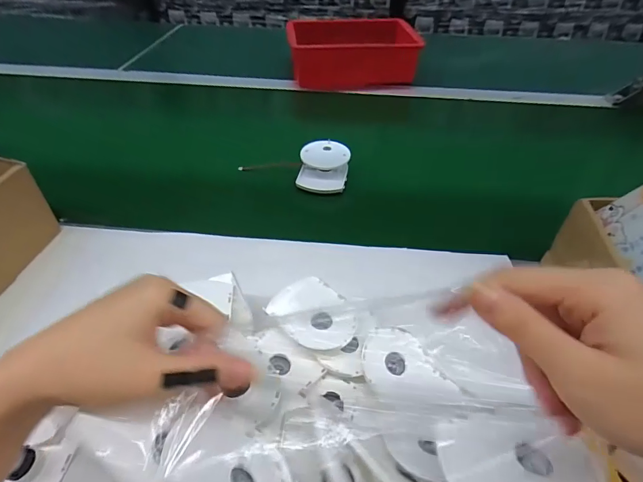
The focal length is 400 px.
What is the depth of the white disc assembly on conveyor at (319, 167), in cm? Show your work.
Opposite edges: (299, 156), (351, 156)
Real size: about 6.7 cm
Size in the image = 351 - 299 = 52 px
Depth = focal length * real size / size in the image = 400 * 6.7 / 52 = 51.5 cm
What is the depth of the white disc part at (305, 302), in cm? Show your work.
Opposite edges: (287, 286), (344, 346)
Real size: about 7.0 cm
Size in the image = sqrt((344 - 287)^2 + (346 - 286)^2) = 83 px
Depth = focal length * real size / size in the image = 400 * 7.0 / 83 = 33.7 cm
